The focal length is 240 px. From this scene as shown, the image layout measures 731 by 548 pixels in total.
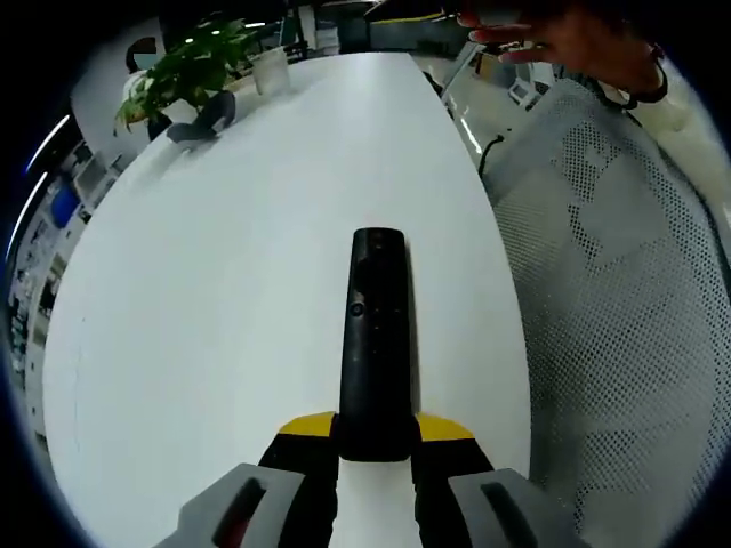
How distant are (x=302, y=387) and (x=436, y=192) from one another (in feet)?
0.656

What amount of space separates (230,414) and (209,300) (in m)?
0.096

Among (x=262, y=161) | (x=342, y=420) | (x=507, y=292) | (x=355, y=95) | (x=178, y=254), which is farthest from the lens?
(x=355, y=95)

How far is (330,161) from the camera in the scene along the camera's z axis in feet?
0.793

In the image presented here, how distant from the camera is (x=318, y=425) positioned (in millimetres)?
86

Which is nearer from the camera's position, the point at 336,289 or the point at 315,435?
the point at 315,435

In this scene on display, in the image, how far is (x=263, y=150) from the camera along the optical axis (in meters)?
0.272

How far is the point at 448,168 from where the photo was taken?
0.751 feet

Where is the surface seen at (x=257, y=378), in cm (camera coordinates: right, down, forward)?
(-8.1, 5.8, 14.2)

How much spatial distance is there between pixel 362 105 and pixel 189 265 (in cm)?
36.5

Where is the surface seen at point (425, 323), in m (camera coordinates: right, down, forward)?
(0.032, 0.021, 0.156)

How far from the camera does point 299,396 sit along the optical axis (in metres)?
0.137

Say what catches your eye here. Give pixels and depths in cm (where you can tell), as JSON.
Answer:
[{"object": "white table", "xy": [229, 274], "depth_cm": 17.9}, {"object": "potted plant", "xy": [183, 71]}, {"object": "white mesh chair", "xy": [617, 285]}, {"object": "long black remote control", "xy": [372, 345], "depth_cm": 12.3}]

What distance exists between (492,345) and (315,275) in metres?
0.135

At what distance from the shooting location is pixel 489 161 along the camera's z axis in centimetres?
23.5

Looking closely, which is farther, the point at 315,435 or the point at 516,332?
the point at 516,332

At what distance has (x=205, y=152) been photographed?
1.000 ft

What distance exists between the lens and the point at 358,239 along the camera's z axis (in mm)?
158
